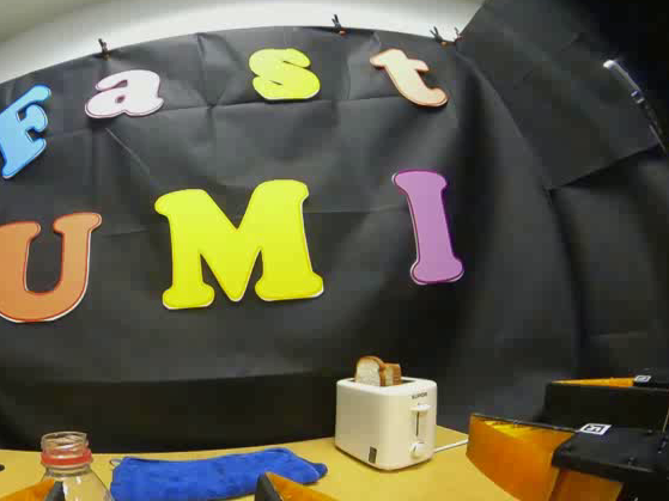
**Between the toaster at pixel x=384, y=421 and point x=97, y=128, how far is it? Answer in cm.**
Around 97.5 cm.

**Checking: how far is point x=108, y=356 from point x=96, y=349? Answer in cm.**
Around 3.0 cm.

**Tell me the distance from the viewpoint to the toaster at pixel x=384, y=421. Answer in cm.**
Around 52.3 cm.

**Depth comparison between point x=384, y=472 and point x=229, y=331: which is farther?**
Point x=229, y=331.

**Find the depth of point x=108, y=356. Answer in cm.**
Around 58.2 cm.

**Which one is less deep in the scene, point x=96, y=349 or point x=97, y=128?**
Point x=96, y=349.

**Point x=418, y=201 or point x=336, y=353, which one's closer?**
Point x=336, y=353.

